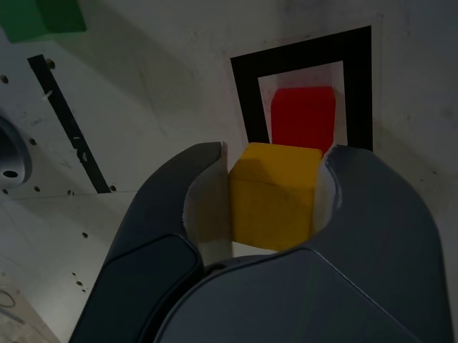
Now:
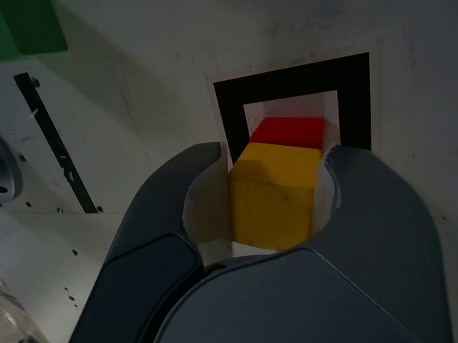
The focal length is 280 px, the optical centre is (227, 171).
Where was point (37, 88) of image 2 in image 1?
[52, 69]
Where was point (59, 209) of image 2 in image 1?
[69, 192]
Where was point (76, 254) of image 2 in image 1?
[86, 237]
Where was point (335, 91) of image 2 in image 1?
[341, 62]
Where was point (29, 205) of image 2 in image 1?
[38, 190]
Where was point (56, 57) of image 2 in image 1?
[73, 38]
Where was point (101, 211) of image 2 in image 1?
[114, 190]
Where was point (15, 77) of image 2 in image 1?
[29, 59]
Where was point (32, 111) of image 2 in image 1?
[46, 93]
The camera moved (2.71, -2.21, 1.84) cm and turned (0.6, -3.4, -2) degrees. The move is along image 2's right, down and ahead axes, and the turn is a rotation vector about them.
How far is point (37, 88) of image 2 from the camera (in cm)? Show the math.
Same point in image 1: (52, 69)
Lens distortion: small
Corrected for the turn = (52, 69) rotated by (-0.6, 3.4, 2) degrees = (78, 70)
Shift in x = 78 - 37 = 41 px
Pixels from centre = 78 - 227 = -149 px
Depth = (focal length * move right - pixels from centre * move ahead) / shift = (280 * 2.71 - (-149) * 1.84) / 41 = (758.8 - (-274.16)) / 41 = 1032.96 / 41 = 25.2 cm
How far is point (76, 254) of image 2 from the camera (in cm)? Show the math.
Same point in image 1: (86, 237)
Lens distortion: small
Corrected for the turn = (86, 237) rotated by (-0.6, 3.4, 2) degrees = (104, 234)
Shift in x = 104 - 76 = 28 px
Pixels from centre = 104 - 227 = -123 px
Depth = (focal length * move right - pixels from centre * move ahead) / shift = (280 * 2.71 - (-123) * 1.84) / 28 = (758.8 - (-226.32)) / 28 = 985.12 / 28 = 35.2 cm
